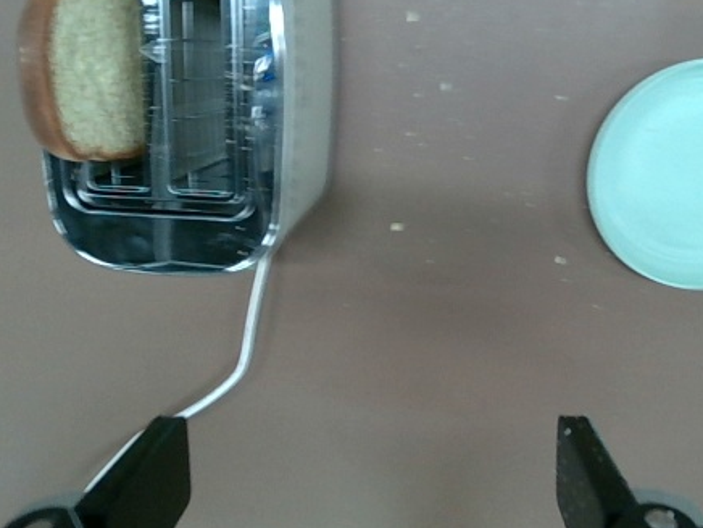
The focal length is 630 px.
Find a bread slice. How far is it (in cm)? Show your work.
Pixel: (81, 81)
Edges: (19, 72), (141, 66)
Size in pixels = √((141 - 19)² + (72 - 66)²) = 122 px
True size ≈ 6.8 cm
Distance = focal length · true size / size in pixels = 630 · 6.8 / 122 = 35.1 cm
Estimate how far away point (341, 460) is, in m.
0.62
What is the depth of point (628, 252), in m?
0.55
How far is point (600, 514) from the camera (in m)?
0.12
